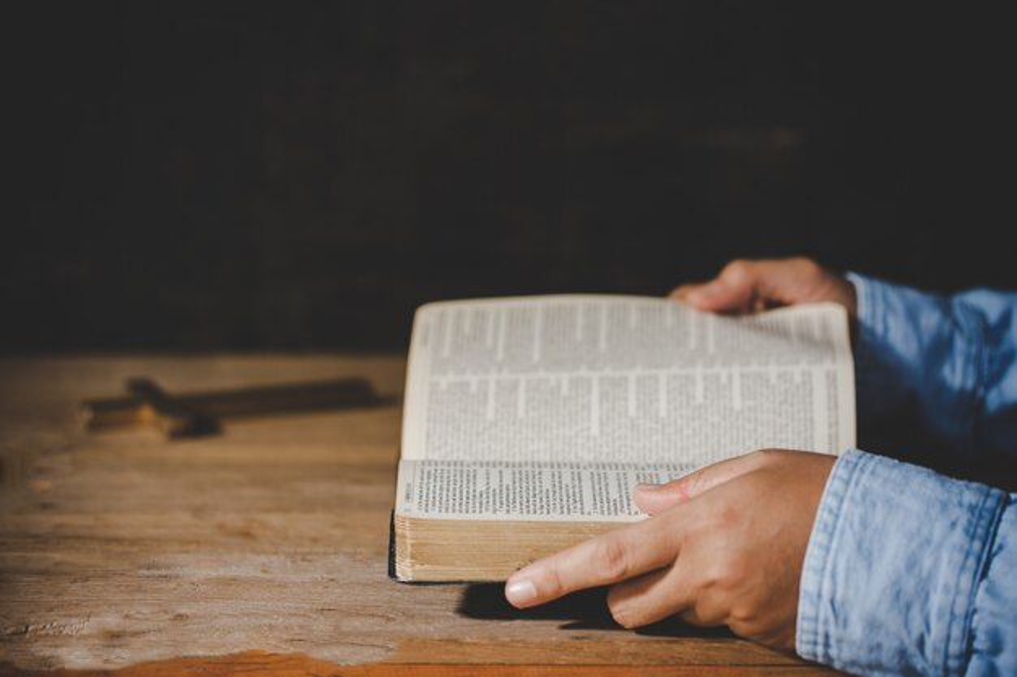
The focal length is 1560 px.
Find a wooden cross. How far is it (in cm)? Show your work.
Pixel: (220, 406)
Edge pixels: (80, 416), (389, 396)
Size in the image = sqrt((389 - 80)^2 + (416 - 396)^2) = 310 px
Actual size: about 17.3 cm
Depth = focal length * actual size / size in the image = 1560 * 17.3 / 310 = 87.1 cm
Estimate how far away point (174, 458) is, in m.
0.813
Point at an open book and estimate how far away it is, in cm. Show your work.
Pixel: (592, 416)
Edge pixels: (400, 471), (848, 344)
Size in the image = sqrt((848 - 400)^2 + (471 - 344)^2) = 466 px
Actual size: about 21.5 cm
Depth = focal length * actual size / size in the image = 1560 * 21.5 / 466 = 72.0 cm
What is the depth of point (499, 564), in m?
0.624
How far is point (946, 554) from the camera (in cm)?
58.1
